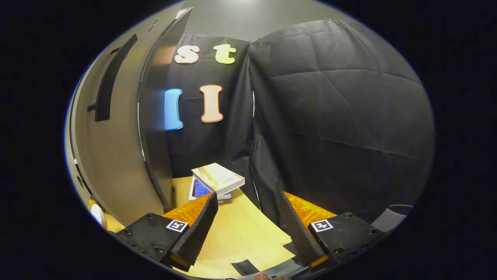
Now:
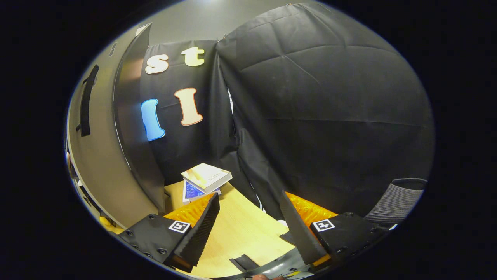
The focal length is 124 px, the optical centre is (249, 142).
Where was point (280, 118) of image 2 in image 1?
[302, 132]
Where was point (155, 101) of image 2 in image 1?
[179, 91]
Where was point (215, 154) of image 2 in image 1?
[227, 156]
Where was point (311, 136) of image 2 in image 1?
[329, 155]
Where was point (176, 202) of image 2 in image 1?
[180, 198]
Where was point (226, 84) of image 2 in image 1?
[253, 89]
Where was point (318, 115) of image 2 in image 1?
[341, 137]
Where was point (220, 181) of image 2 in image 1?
[233, 185]
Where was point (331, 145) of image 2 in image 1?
[345, 167]
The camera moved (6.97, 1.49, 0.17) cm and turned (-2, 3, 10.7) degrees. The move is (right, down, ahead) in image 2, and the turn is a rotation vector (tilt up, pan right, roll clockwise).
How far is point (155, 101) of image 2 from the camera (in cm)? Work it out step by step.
Match in image 1: (179, 91)
Lens distortion: too large to triangulate
Depth ≈ 57.8 cm
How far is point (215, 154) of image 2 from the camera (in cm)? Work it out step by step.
Match in image 1: (227, 156)
Lens distortion: small
With the camera's turn undone = (227, 156) rotated by (2, -3, -10.7) degrees = (223, 156)
Parallax in x = 223 - 215 = 8 px, too small to triangulate
Depth ≈ 95.3 cm
